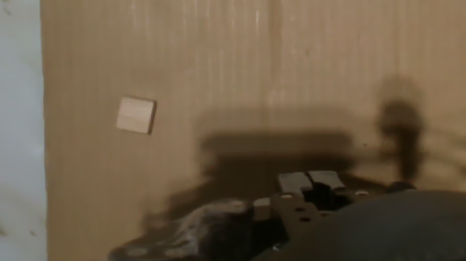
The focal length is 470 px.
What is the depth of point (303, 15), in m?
0.307
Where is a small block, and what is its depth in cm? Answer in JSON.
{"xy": [138, 108], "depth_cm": 30.4}
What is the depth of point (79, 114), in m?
0.306
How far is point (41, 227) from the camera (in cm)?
31.1
